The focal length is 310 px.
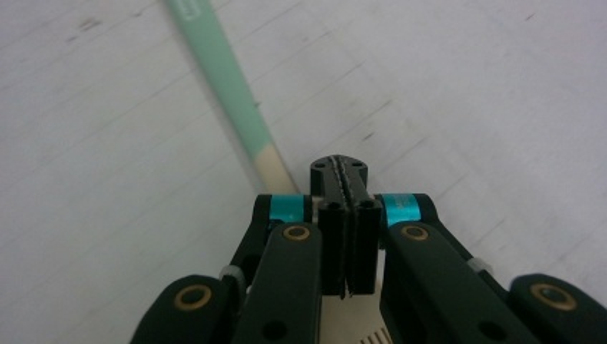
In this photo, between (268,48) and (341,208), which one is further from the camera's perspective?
(268,48)

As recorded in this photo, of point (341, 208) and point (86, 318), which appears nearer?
point (341, 208)

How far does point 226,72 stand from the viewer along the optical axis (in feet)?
0.410

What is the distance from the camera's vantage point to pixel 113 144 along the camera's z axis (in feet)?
0.390

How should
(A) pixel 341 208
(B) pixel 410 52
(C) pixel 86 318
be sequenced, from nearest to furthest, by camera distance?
(A) pixel 341 208 → (C) pixel 86 318 → (B) pixel 410 52

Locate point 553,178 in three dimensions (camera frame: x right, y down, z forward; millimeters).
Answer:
(90, 3, 112)

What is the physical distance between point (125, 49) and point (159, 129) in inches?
1.61

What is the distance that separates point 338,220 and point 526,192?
7.9cm

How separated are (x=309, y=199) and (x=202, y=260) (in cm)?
4.9

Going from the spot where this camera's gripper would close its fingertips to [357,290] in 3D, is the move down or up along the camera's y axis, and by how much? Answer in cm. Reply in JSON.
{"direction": "down", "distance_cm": 2.5}

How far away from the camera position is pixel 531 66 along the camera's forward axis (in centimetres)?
12.3

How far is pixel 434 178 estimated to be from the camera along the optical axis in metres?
0.112

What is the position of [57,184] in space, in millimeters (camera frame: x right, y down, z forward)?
(-92, 5, 115)

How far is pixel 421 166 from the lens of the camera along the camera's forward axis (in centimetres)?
11.3

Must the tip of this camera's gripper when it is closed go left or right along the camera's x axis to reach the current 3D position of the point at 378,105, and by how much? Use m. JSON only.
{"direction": "right", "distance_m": 0.020}

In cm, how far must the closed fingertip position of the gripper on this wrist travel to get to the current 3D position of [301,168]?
1.3

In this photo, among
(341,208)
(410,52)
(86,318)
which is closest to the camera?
(341,208)

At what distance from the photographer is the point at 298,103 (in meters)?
0.121

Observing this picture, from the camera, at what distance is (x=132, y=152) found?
0.118 m

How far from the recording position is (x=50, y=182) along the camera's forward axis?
4.55 inches

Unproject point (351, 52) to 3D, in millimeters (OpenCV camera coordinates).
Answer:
(19, -48, 126)

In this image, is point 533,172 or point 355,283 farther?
point 533,172

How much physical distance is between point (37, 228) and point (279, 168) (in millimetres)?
90

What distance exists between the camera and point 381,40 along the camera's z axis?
127 mm

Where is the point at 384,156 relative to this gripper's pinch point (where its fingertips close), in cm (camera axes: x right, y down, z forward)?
(2.1, -1.2, 0.2)

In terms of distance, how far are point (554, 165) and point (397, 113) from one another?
0.060 meters

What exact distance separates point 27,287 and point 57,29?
105 millimetres
